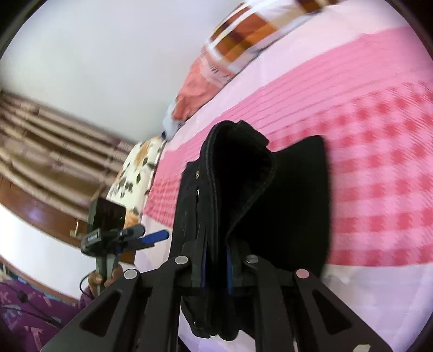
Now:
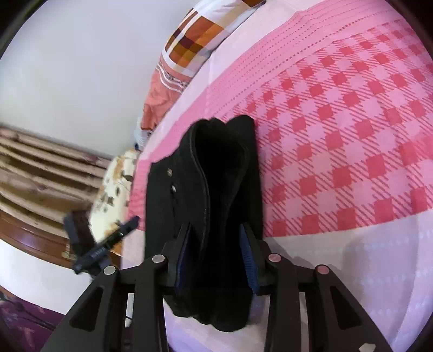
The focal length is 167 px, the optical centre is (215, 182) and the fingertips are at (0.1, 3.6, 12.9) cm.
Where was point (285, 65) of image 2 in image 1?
[358, 91]
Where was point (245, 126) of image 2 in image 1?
[316, 147]
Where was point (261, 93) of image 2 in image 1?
[333, 115]
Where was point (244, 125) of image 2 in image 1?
[315, 145]
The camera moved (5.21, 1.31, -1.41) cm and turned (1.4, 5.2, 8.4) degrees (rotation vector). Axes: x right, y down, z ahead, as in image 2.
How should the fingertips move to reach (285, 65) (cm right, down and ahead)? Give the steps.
In image 1: (358, 91)
Lens distortion: too large to triangulate
Depth by eye ≈ 13.9 cm
Right of the camera ≈ 7.7 cm
Down from the camera ≈ -13.0 cm
Offset = (right, down, depth) − fingertips = (7.7, -13.0, 13.9) − (0.1, 3.6, 12.9) = (7.6, -16.6, 1.0) cm
If I closed now, would that point be between the fingertips? no
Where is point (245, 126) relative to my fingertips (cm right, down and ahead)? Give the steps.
In image 1: (316, 147)
Lens distortion: too large to triangulate
Depth by eye ≈ 16.1 cm
Right of the camera ≈ 3.0 cm
Down from the camera ≈ -5.8 cm
Offset = (right, down, depth) − fingertips = (3.0, -5.8, 16.1) − (0.1, 3.6, 12.9) = (2.9, -9.4, 3.2) cm
If I closed now, would that point be between the fingertips? no
